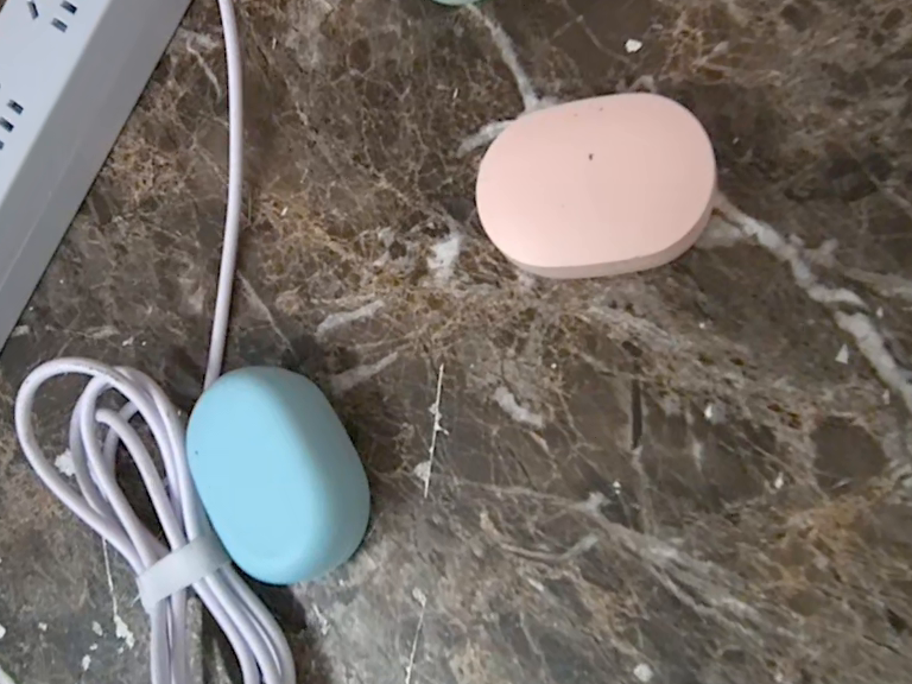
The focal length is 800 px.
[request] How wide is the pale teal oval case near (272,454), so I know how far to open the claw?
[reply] about 4.5 cm
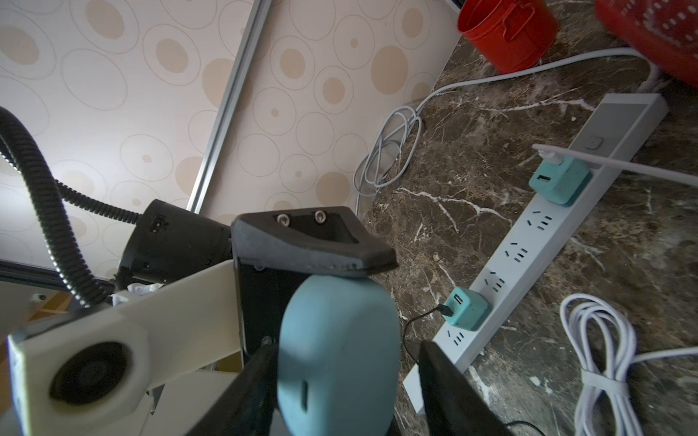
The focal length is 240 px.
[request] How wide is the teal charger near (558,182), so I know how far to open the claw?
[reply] about 5.1 cm
